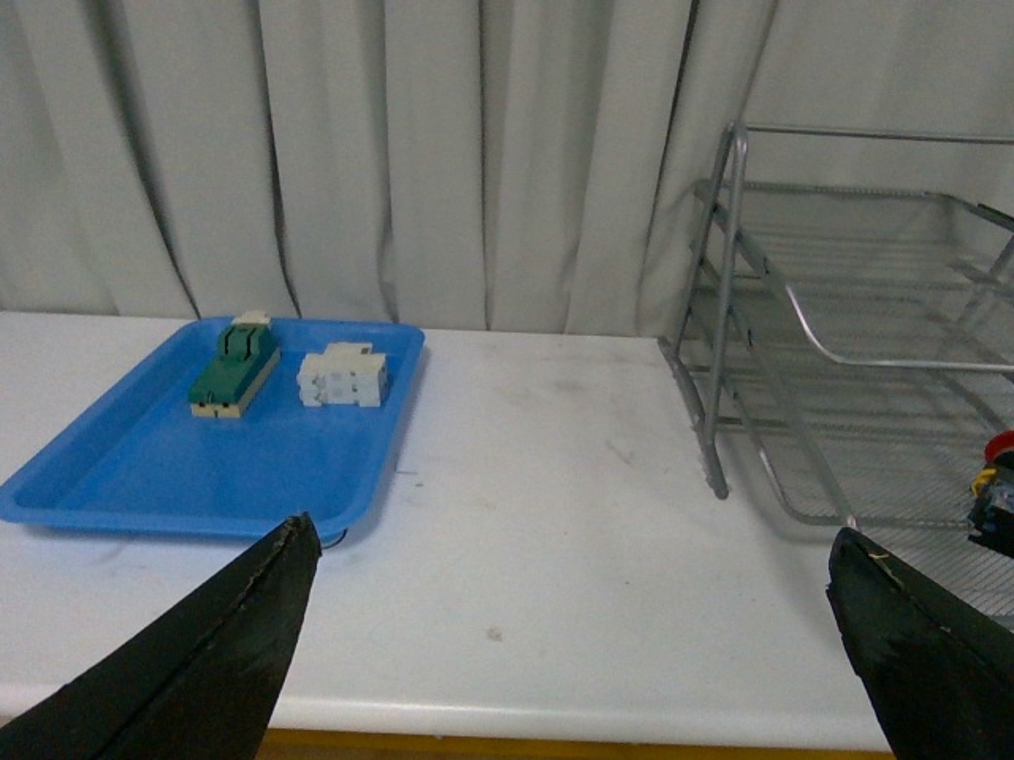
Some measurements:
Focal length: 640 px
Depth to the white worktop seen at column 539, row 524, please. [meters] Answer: That's 0.478 m.
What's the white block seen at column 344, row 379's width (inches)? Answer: It's about 3.2 in across.
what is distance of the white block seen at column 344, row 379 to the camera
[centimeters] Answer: About 59.3 cm.
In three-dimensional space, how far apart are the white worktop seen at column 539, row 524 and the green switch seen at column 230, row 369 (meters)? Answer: roughly 0.338 m
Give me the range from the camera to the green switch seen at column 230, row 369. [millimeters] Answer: The camera is 604 mm from the green switch seen at column 230, row 369.
